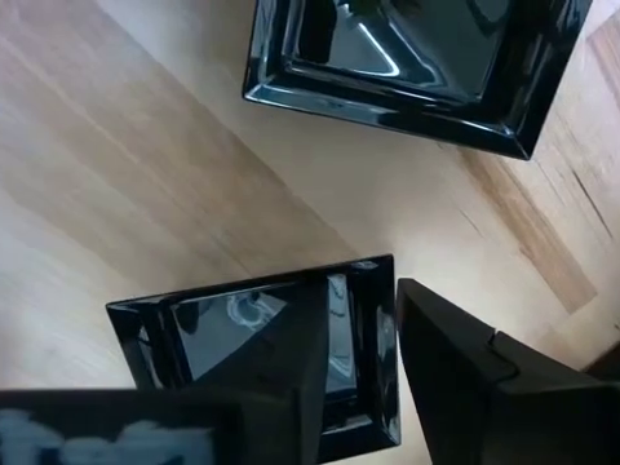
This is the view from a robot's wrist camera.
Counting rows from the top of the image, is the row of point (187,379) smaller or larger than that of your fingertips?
larger

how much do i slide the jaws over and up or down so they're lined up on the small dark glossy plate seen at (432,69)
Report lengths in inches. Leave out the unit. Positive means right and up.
(+0.5, +2.2)

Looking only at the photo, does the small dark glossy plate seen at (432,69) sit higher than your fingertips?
yes

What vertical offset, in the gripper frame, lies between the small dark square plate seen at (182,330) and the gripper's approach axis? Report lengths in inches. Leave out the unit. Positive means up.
-0.2

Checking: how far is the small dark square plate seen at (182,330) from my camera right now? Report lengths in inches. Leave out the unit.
4.2

